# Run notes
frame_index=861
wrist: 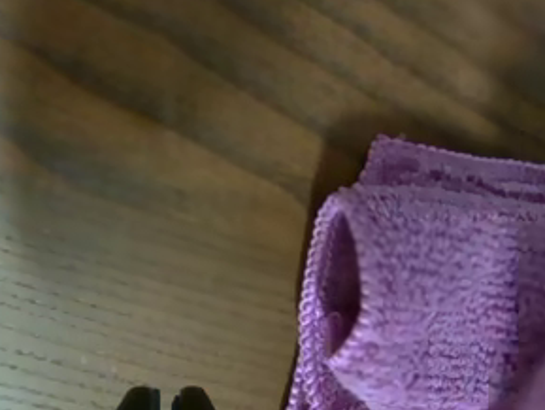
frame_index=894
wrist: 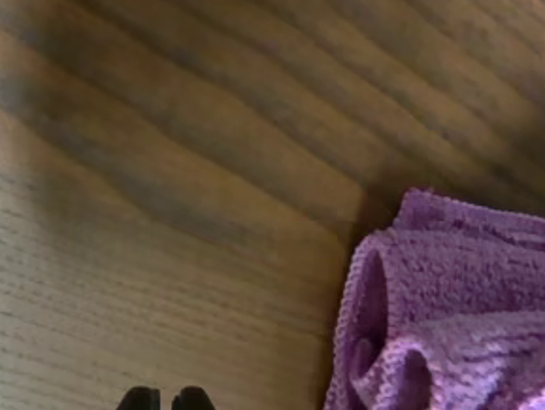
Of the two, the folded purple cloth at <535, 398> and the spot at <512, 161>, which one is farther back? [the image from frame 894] spot at <512, 161>
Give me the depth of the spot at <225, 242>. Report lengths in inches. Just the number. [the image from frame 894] 6.5
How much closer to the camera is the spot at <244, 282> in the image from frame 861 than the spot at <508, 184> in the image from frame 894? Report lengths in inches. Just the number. 1.7
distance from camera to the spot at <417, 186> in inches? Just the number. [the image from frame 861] 6.3
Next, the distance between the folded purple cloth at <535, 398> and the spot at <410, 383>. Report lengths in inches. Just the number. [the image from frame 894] 1.0
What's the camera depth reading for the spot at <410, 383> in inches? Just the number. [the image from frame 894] 5.8
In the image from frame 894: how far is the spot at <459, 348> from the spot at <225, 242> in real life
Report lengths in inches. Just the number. 2.4
